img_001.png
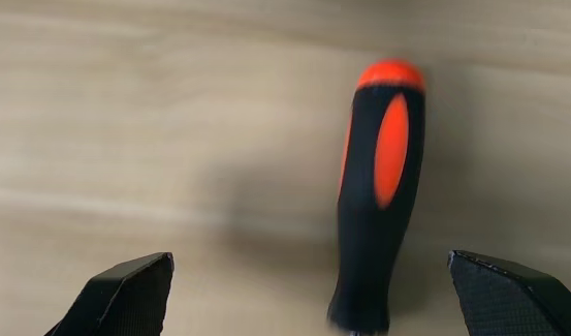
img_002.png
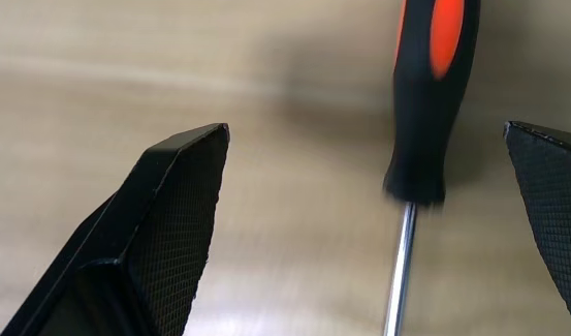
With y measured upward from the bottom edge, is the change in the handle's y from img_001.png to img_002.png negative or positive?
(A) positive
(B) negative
A
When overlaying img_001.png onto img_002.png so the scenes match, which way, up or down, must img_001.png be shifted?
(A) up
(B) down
A
